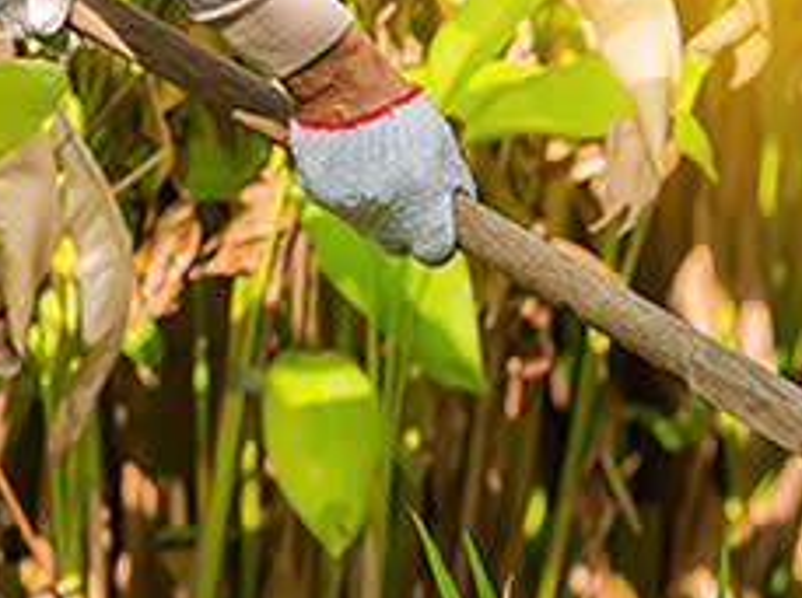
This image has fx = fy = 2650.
Assess if the hoe is at a larger distance from the camera than the dry brown leaf located at (92, 281). Yes or no?
=> no
Which is the more faraway one, the plant stem located at (229, 449) or the surface at (646, 145)?
=> The plant stem located at (229, 449) is more distant.
At what distance from the camera does the white work glove located at (386, 176) appear? A rough figure will do.
=> Looks like 1.8 m.
Next, the distance between the dry brown leaf located at (92, 281) and the white work glove located at (386, 176). A rough figure will do.
=> Looks like 0.3 m.
please estimate depth for the surface at (548, 162)
A rough figure will do.
=> Roughly 2.3 m from the viewpoint.
